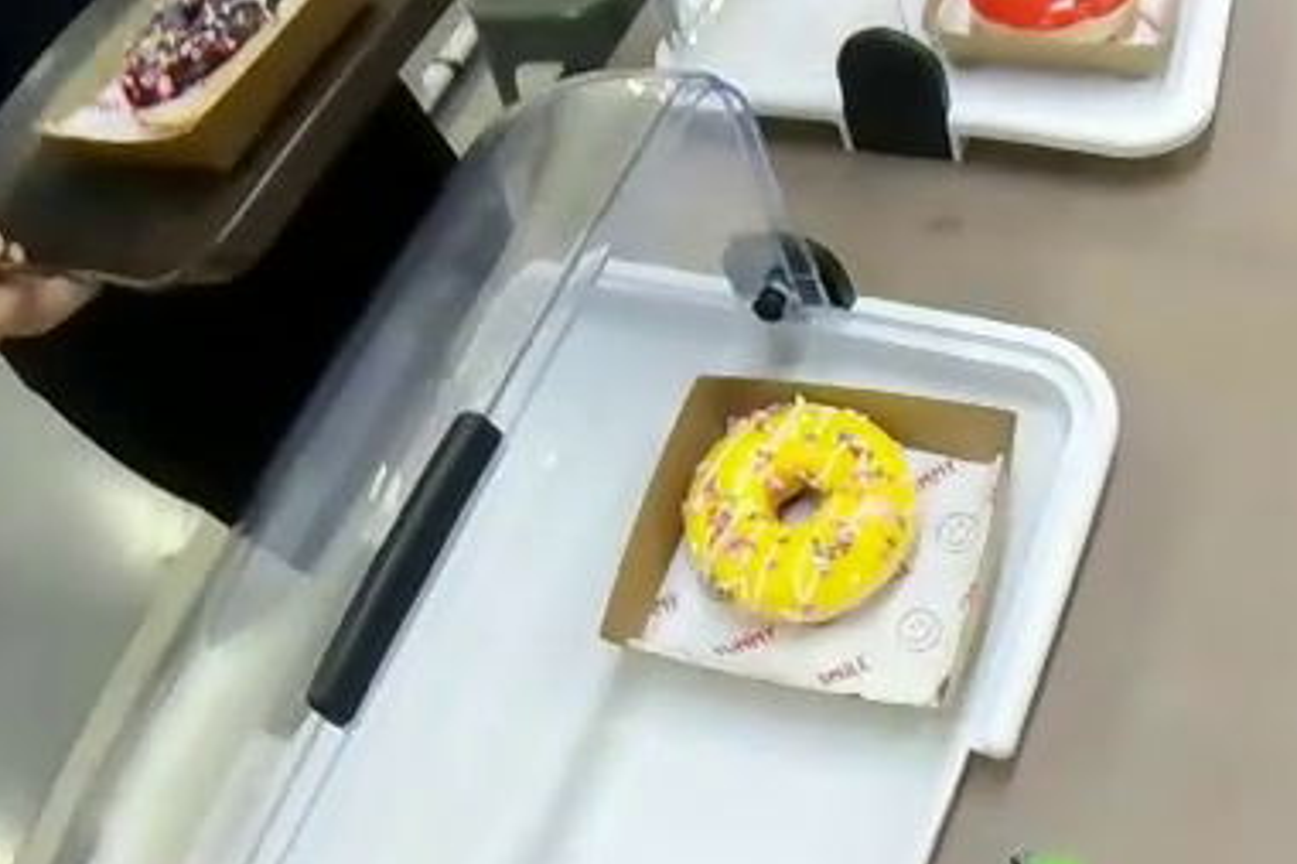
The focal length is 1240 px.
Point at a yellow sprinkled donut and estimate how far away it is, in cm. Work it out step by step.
Pixel: (803, 568)
Endpoints: (723, 592), (882, 433)
Size in pixels = √((882 - 723)² + (592 - 433)²) = 225 px
True size ≈ 9.1 cm
Depth = focal length × true size / size in pixels = 1240 × 9.1 / 225 = 50.2 cm
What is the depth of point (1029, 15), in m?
0.58
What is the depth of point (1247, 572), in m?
0.45
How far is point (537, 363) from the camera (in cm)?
36.1
